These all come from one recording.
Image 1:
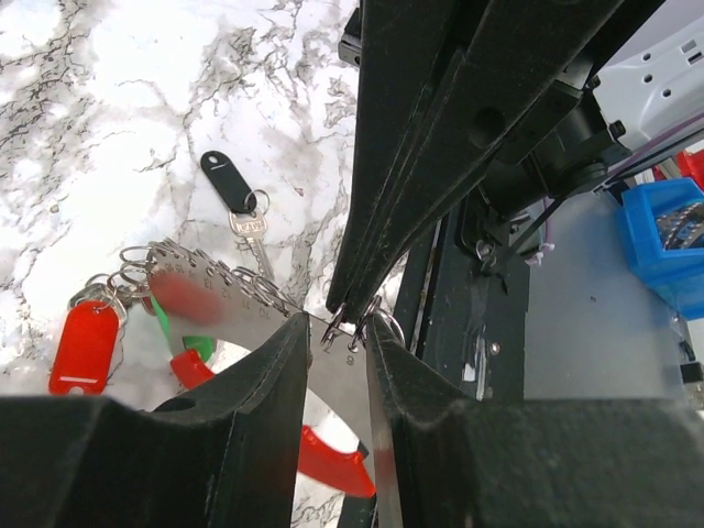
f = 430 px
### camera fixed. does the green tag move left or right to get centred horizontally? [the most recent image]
right

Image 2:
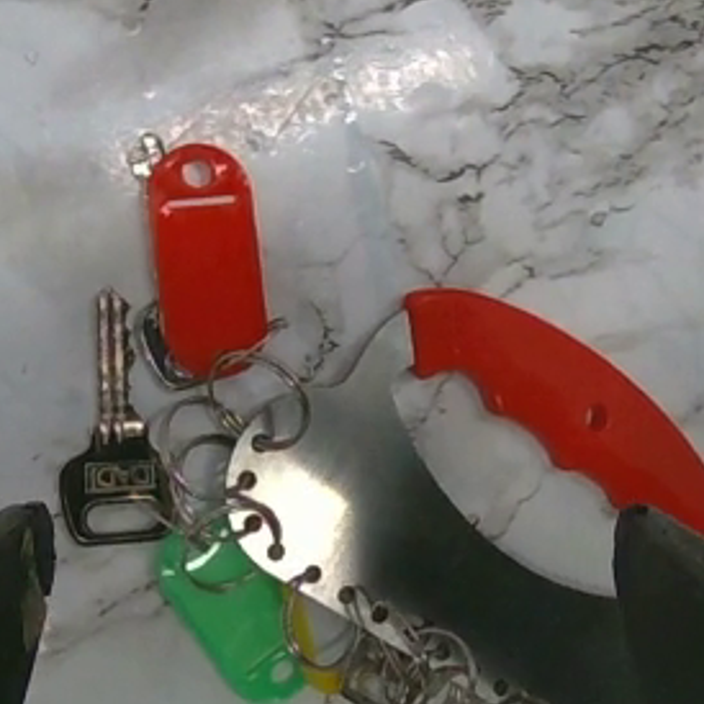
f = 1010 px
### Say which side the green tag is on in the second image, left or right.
left

